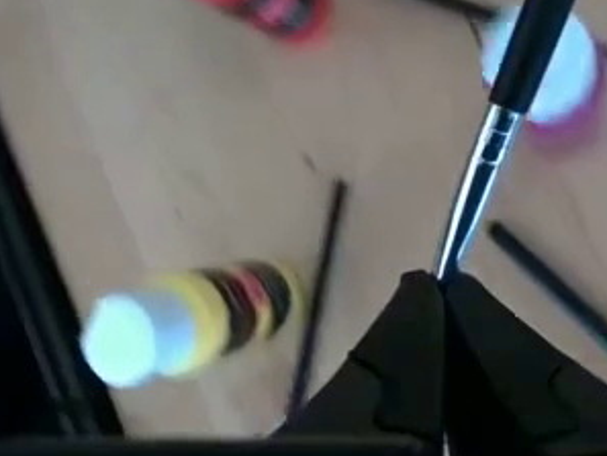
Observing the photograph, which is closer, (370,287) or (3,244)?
(370,287)

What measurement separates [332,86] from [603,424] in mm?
239

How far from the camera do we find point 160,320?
209mm

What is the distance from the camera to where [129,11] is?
0.326 m

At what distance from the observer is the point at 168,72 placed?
0.318 meters

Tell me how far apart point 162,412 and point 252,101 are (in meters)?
0.151

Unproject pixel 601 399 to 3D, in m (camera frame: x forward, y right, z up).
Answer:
(0.063, 0.029, -0.017)

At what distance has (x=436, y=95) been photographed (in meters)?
0.265

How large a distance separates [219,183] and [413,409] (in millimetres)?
252

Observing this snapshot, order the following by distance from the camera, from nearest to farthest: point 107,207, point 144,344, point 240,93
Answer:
point 144,344 < point 240,93 < point 107,207

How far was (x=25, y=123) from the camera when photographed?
355 mm

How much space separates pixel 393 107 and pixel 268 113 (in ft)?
0.190

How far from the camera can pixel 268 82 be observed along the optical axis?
0.296 metres

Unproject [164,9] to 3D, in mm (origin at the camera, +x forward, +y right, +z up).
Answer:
(318, -65, 104)

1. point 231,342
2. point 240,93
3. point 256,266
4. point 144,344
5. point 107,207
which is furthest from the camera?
point 107,207

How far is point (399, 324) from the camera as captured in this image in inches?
3.31

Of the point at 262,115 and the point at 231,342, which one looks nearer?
the point at 231,342

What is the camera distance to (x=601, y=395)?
0.211 feet

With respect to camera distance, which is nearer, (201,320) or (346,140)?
(201,320)

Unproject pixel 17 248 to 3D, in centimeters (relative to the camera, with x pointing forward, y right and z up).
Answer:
(35.3, -14.2, -1.0)

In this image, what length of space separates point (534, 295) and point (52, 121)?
0.249 meters

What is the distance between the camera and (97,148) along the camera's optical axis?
1.103 ft

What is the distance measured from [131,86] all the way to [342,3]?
112mm
